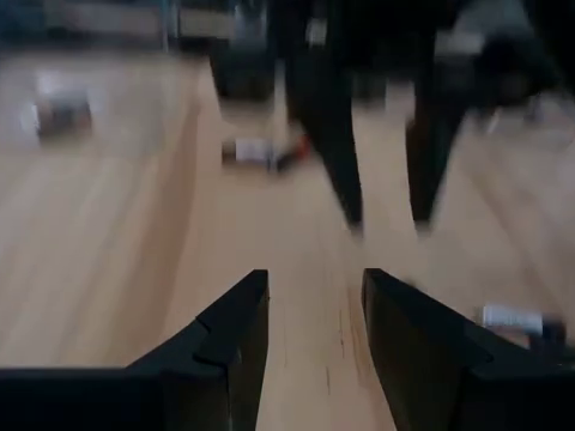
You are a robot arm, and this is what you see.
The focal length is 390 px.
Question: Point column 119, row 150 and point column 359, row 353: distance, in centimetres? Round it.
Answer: 27 centimetres

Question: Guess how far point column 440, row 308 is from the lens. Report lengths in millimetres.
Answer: 79 millimetres

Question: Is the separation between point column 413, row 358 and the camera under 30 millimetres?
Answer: no

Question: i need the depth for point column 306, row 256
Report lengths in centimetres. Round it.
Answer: 27 centimetres

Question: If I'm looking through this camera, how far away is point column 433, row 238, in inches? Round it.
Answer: 12 inches

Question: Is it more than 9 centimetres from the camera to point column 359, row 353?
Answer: yes

